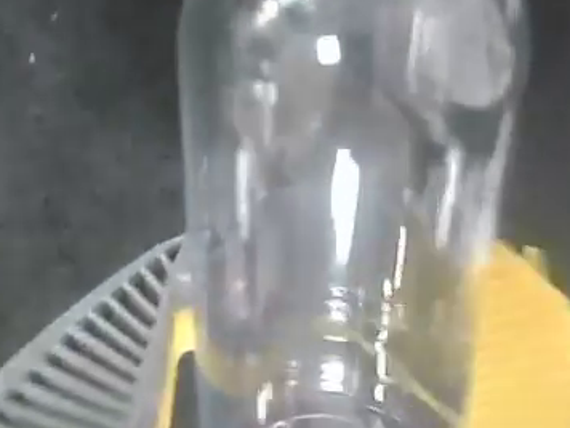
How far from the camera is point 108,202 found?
148 millimetres

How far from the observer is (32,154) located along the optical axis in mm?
140

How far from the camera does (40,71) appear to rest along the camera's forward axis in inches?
5.17

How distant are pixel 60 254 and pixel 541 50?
107 millimetres

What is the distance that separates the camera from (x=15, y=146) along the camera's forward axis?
5.46 inches

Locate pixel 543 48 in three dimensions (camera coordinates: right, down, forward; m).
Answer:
(0.052, -0.033, 0.143)

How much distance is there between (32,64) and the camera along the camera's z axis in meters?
0.131

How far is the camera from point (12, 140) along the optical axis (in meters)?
0.138

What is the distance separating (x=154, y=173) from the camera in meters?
0.146

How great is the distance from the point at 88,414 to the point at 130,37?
6.5cm

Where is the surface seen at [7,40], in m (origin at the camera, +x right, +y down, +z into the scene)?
(-0.049, -0.031, 0.128)

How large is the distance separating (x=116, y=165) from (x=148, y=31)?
0.028 meters

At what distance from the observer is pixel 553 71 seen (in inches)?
5.75

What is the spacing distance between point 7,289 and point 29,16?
60mm

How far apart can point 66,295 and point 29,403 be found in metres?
0.053

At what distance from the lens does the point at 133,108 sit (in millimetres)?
137

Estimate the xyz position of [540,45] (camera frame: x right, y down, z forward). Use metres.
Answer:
(0.051, -0.034, 0.142)
